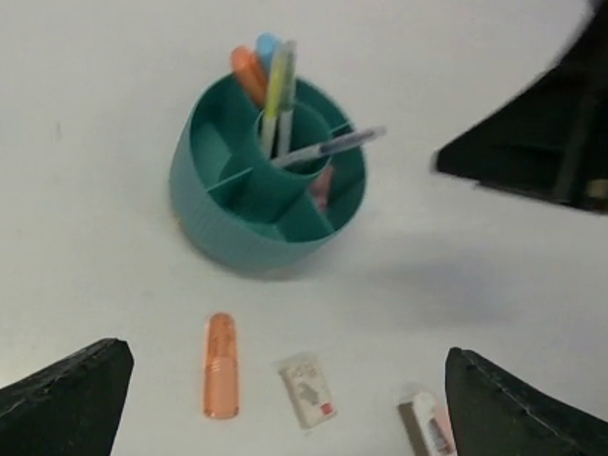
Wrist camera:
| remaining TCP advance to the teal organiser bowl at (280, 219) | 11.0 inches |
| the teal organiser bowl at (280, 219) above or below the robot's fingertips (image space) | above |
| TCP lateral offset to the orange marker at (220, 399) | left by 2.5 inches |
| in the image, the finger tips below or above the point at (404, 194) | below |
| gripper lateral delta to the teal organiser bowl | left by 0.8 inches |
